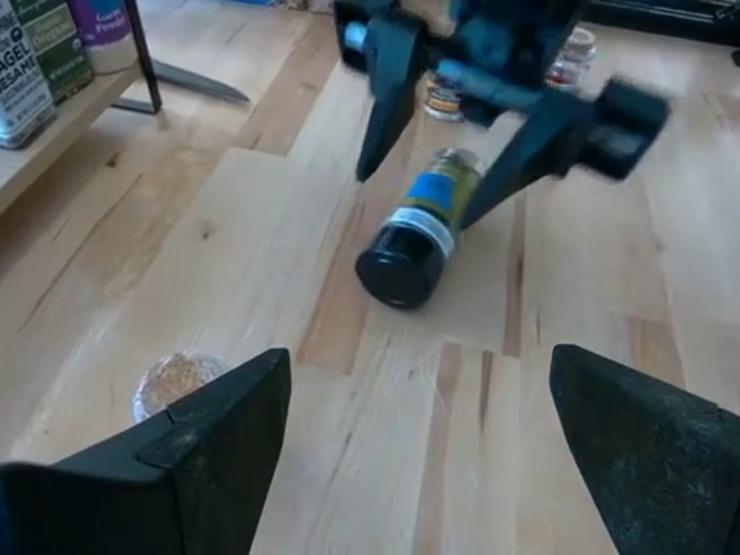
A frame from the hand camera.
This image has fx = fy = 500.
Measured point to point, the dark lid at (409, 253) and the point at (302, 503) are 0.128 m apart.
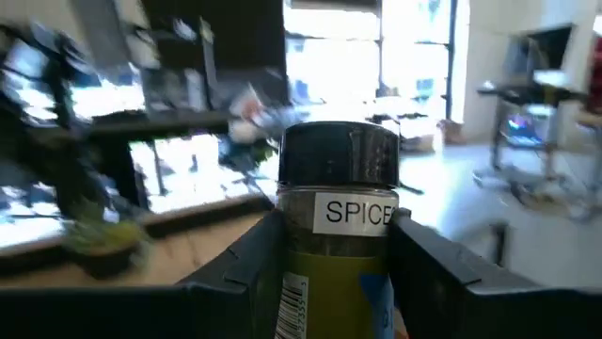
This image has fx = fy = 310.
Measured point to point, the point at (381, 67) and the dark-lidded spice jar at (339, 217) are 3.773 m apart.
